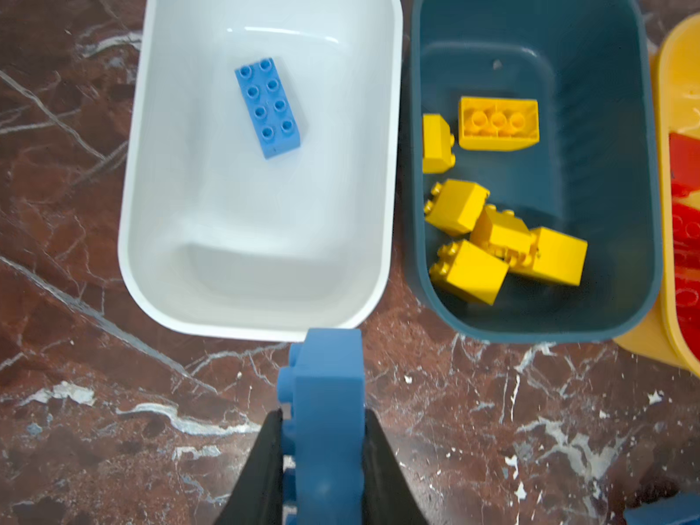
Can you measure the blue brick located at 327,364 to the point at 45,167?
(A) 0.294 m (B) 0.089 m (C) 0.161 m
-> A
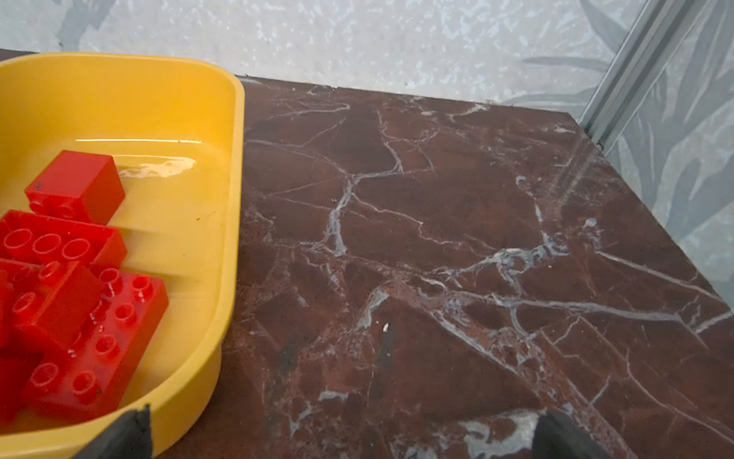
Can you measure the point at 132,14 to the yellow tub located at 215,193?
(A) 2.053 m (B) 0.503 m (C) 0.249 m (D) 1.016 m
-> C
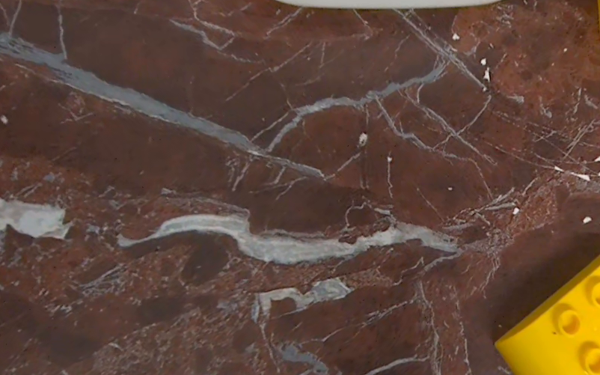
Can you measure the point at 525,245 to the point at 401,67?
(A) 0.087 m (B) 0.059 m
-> A
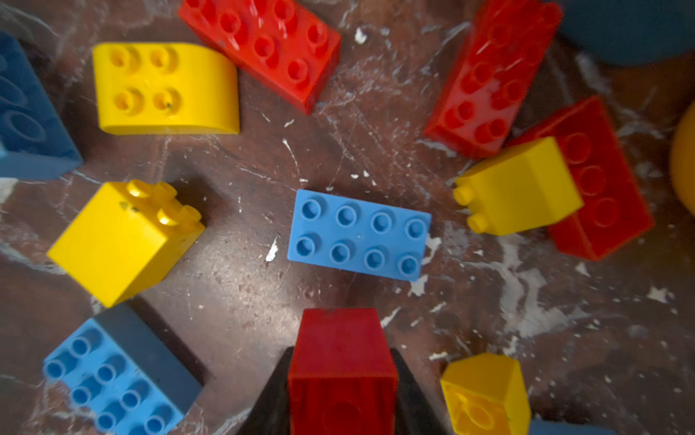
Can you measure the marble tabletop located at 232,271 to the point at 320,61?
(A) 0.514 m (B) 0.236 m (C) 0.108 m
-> C
